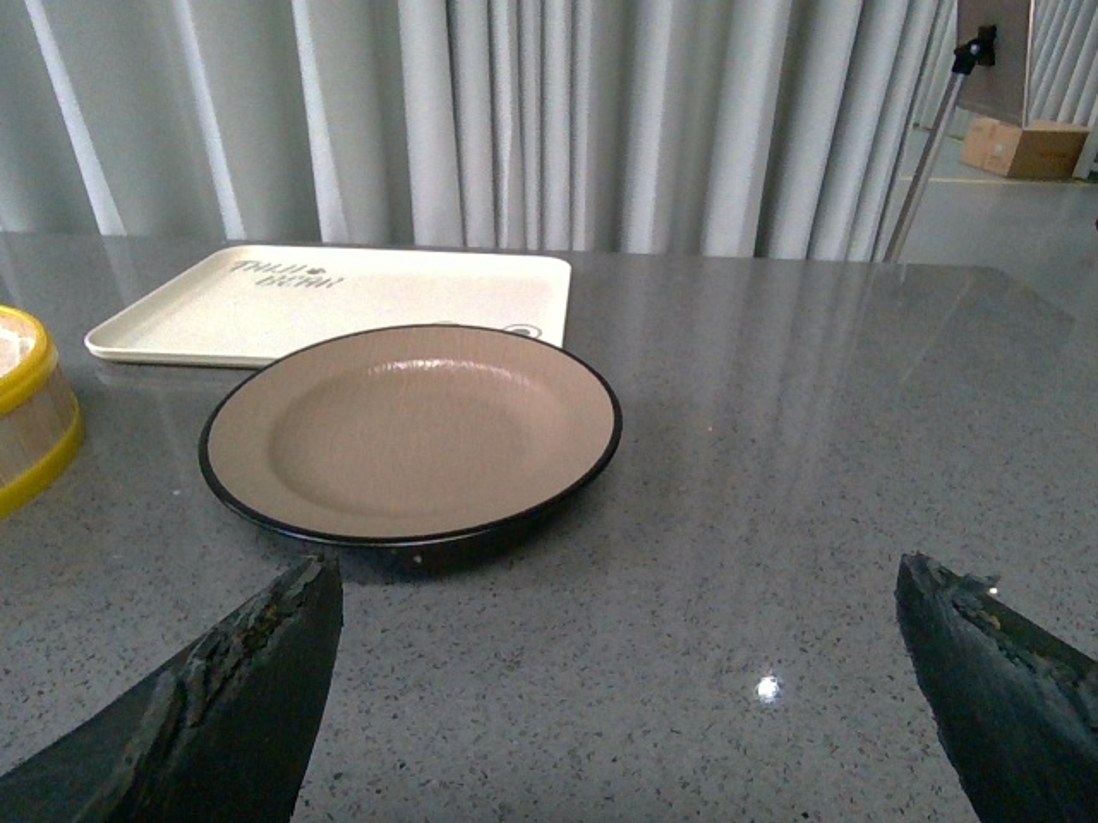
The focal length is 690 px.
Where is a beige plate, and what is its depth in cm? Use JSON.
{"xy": [402, 436], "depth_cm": 39.7}
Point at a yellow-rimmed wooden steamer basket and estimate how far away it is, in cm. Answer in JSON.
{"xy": [40, 410], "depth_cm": 38.1}
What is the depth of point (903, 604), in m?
0.10
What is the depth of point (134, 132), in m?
0.76
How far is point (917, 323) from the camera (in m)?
0.62
